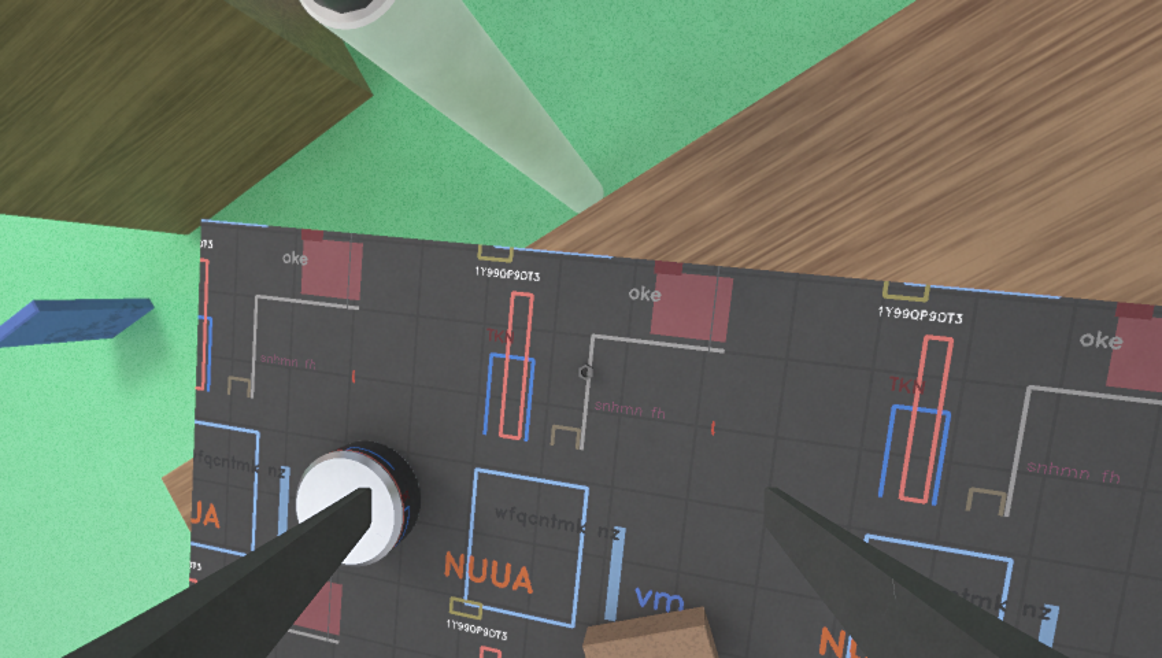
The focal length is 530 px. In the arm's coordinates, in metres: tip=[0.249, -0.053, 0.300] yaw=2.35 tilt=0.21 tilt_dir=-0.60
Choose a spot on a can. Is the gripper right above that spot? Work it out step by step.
Can: at (387, 488)
Going straight down, the gripper lands at: (636, 376)
Error right in the picture ~ -0.169 m
Error up in the picture ~ -0.080 m
Picture right, in the arm's axes = (cos(yaw), sin(yaw)) = (cos(2.35), sin(2.35)) = (-0.703, 0.711)
Picture up, in the arm's axes = (-sin(yaw), cos(yaw)) = (-0.711, -0.703)
Move = error right * picture right + error up * picture up = -0.169 * (-0.703, 0.711) + (-0.080) * (-0.711, -0.703) = (0.176, -0.064) m
Target = tip + move = (0.249, -0.053) + (0.176, -0.064) = (0.425, -0.117) m
Distance to move = sqrt(0.176**2 + (-0.064)**2) = 0.187 m
Lined up (within 0.02 m)? 0.187 >= 0.02, so no
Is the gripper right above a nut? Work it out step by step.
Nut: at (585, 376)
Going straight down, the gripper lands at: (636, 376)
Error right in the picture ~ -0.035 m
Error up in the picture ~ -0.002 m
Picture right, in the arm's axes = (cos(yaw), sin(yaw)) = (cos(2.35), sin(2.35)) = (-0.703, 0.711)
Picture up, in the arm's axes = (-sin(yaw), cos(yaw)) = (-0.711, -0.703)
Move = error right * picture right + error up * picture up = -0.035 * (-0.703, 0.711) + (-0.002) * (-0.711, -0.703) = (0.026, -0.023) m
Target = tip + move = (0.249, -0.053) + (0.026, -0.023) = (0.275, -0.076) m
Distance to move = sqrt(0.026**2 + (-0.023)**2) = 0.035 m
Lined up (within 0.02 m)? 0.035 >= 0.02, so no
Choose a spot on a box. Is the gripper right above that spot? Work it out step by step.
Box: at (654, 636)
Going straight down, the gripper lands at: (636, 376)
Error right in the picture ~ 0.017 m
Error up in the picture ~ -0.171 m
Picture right, in the arm's axes = (cos(yaw), sin(yaw)) = (cos(2.35), sin(2.35)) = (-0.703, 0.711)
Picture up, in the arm's axes = (-sin(yaw), cos(yaw)) = (-0.711, -0.703)
Move = error right * picture right + error up * picture up = 0.017 * (-0.703, 0.711) + (-0.171) * (-0.711, -0.703) = (0.110, 0.132) m
Target = tip + move = (0.249, -0.053) + (0.110, 0.132) = (0.359, 0.079) m
Distance to move = sqrt(0.110**2 + 0.132**2) = 0.172 m
Lined up (within 0.02 m)? 0.172 >= 0.02, so no
